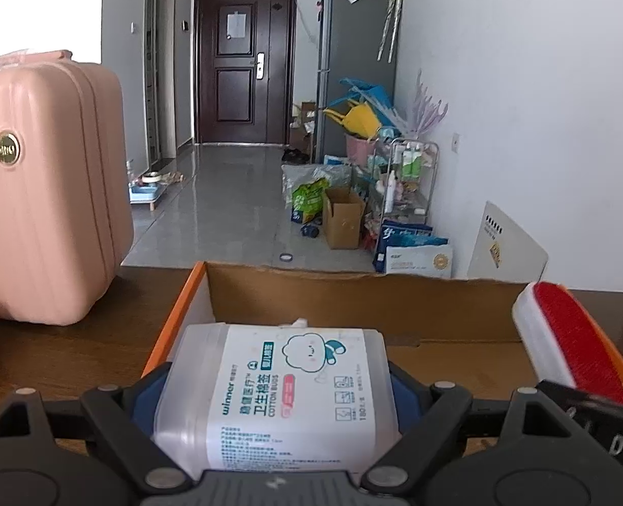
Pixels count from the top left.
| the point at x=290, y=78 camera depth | 4058 millimeters. |
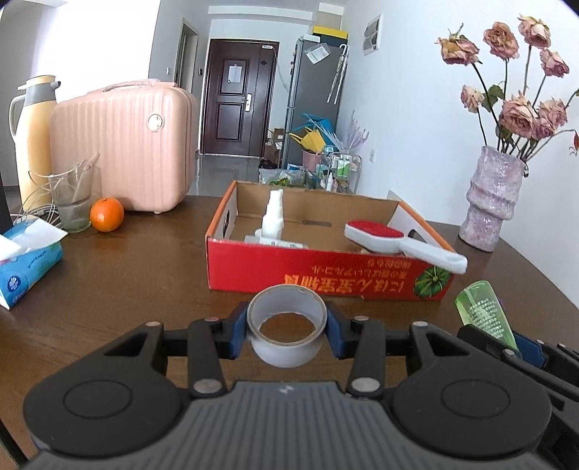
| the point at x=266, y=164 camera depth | 3889 millimeters. |
